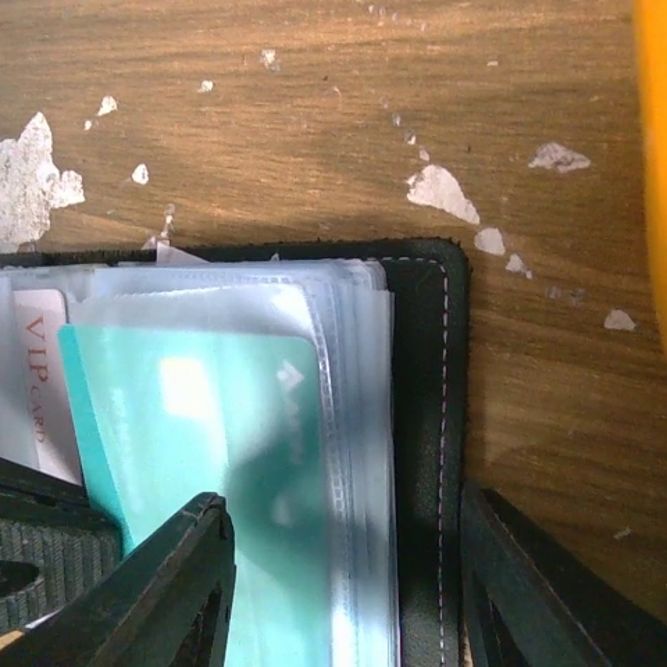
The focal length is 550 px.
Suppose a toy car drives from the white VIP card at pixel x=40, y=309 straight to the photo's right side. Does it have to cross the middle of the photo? yes
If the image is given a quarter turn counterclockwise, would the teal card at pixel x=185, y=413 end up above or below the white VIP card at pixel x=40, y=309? above
